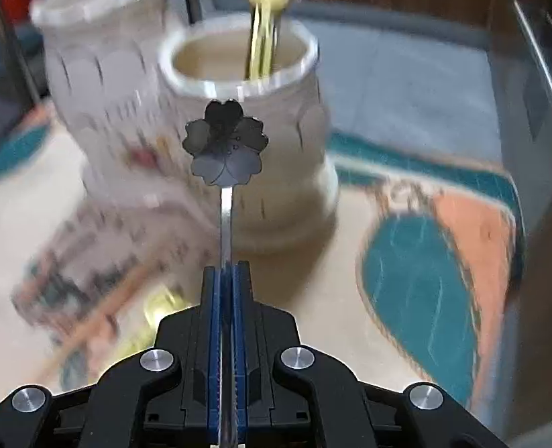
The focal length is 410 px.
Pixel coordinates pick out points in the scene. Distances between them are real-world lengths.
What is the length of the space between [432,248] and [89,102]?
223mm

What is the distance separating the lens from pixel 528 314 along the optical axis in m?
0.596

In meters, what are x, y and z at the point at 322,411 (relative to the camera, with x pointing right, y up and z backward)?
(0.009, -0.034, -0.070)

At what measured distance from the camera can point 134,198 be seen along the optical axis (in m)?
0.262

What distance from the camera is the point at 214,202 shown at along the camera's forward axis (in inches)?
9.05

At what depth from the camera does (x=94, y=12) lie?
16.5cm

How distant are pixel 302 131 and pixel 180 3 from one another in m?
1.559

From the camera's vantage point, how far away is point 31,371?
0.203 m

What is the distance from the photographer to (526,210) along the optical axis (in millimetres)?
737

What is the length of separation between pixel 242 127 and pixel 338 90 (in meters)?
1.219

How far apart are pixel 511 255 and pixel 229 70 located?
0.225 m

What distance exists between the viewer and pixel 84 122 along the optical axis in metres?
0.207

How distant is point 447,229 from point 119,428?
24.6 cm

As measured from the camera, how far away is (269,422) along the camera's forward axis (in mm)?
72

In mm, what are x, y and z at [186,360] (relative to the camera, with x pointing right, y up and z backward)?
(-19, -30, -86)

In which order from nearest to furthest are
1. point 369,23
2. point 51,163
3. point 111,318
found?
point 111,318
point 51,163
point 369,23

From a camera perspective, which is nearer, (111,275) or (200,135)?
(200,135)

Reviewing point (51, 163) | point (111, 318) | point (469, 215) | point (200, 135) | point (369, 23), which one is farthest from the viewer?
point (369, 23)

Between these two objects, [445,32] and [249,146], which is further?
[445,32]

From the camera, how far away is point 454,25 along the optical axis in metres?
1.390

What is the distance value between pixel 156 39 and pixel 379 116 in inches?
42.47

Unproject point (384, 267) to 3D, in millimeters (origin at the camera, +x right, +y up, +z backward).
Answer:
(67, -28, -248)

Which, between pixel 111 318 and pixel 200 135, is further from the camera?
pixel 111 318
